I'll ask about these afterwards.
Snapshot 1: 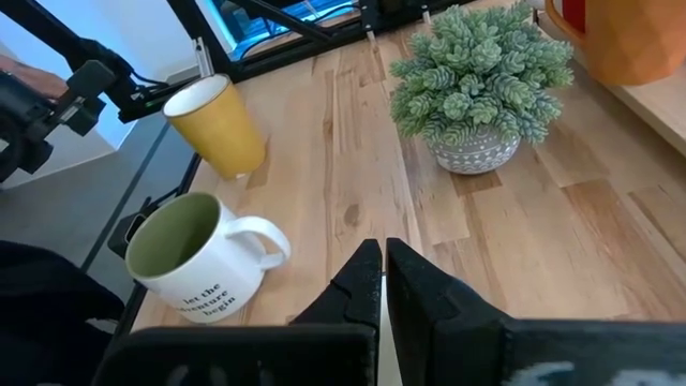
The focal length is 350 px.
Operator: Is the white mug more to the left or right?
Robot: left
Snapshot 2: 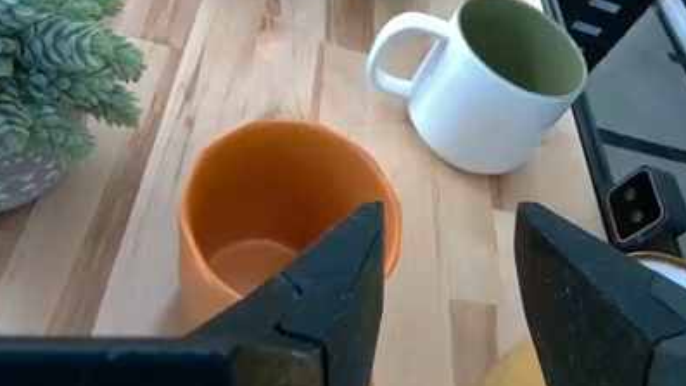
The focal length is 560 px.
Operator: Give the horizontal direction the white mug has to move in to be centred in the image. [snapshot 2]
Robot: left
